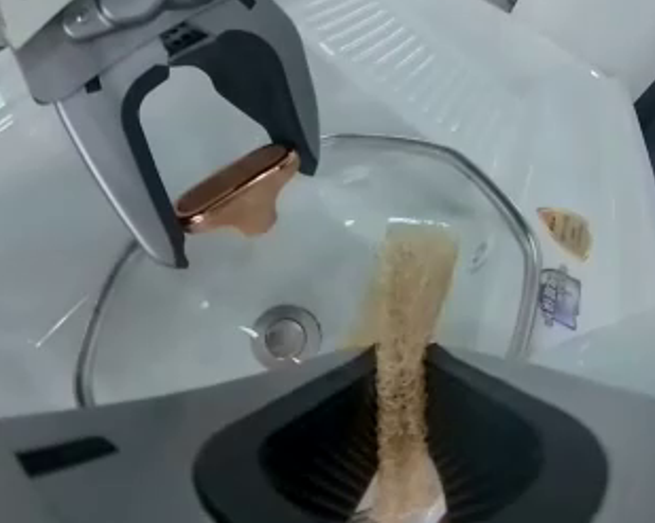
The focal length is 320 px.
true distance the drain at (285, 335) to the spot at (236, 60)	9.0 inches.
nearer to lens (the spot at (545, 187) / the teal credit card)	Not in view.
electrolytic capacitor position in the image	Not in this picture.
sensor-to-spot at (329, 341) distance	11.9 inches.
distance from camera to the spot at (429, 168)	12.4 inches.
